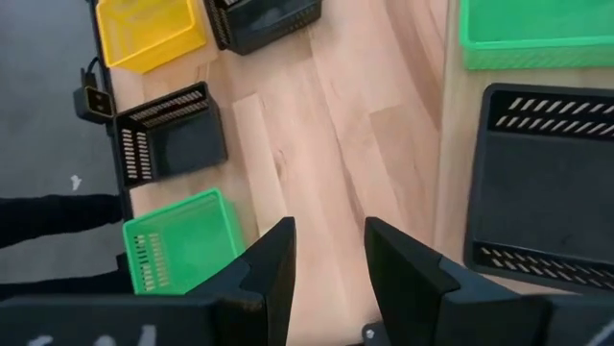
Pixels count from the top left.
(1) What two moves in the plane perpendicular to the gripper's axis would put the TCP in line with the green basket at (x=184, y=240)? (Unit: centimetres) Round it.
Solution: Go 19 centimetres left and 19 centimetres down.
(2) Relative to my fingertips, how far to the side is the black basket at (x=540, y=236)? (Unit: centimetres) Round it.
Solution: Best guess: 16 centimetres right.
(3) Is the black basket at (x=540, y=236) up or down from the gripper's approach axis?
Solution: Go down.
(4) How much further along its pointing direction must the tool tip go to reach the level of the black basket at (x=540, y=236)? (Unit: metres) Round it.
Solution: Still 0.09 metres.
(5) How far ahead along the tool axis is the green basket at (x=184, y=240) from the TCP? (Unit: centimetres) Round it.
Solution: Approx. 29 centimetres.
